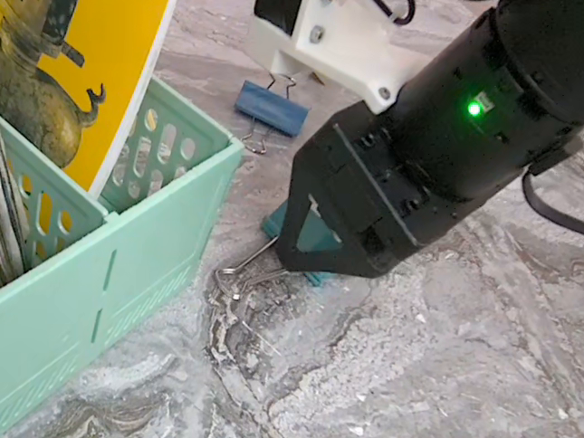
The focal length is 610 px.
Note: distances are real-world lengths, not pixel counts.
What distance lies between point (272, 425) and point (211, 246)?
0.346 ft

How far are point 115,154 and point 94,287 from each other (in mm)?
74

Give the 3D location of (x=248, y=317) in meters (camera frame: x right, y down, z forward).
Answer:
(-0.026, 0.050, 0.326)

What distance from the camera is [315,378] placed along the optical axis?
12.49 inches

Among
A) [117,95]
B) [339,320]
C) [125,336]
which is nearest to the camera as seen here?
[117,95]

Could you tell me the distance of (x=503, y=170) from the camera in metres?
0.271

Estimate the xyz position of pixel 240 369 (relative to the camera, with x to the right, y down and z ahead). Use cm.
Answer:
(-2.8, 7.1, 30.1)

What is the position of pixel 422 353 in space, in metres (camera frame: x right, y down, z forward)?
(0.068, 0.072, 0.361)

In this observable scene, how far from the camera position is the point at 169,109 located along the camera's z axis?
28.5 cm

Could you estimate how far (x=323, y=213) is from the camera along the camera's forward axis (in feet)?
0.974

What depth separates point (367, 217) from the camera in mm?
279

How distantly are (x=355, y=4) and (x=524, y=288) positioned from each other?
22.3cm

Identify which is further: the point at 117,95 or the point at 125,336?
the point at 125,336

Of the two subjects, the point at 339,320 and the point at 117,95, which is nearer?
the point at 117,95

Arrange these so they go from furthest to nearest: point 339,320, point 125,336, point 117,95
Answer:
point 339,320
point 125,336
point 117,95

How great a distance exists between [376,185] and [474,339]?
0.516 feet

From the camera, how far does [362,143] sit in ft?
0.910

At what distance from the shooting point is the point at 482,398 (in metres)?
0.355

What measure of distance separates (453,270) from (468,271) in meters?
0.011

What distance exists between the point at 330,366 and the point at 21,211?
0.176 m

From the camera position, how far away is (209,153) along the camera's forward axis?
0.283 m

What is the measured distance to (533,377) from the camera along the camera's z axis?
1.259ft
